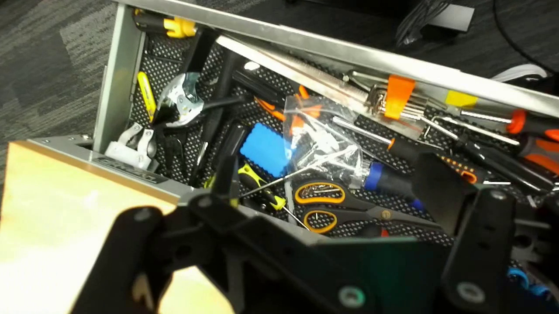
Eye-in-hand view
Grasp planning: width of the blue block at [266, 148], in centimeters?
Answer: about 6.7 cm
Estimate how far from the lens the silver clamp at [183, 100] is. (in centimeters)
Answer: about 43.8 cm
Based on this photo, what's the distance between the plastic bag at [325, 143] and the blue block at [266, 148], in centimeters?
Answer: about 7.9 cm
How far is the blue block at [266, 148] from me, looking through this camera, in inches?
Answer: about 16.9 in
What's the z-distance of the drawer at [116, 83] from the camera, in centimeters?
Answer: about 46.4 cm
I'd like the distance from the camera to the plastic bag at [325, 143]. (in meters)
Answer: about 0.408 m
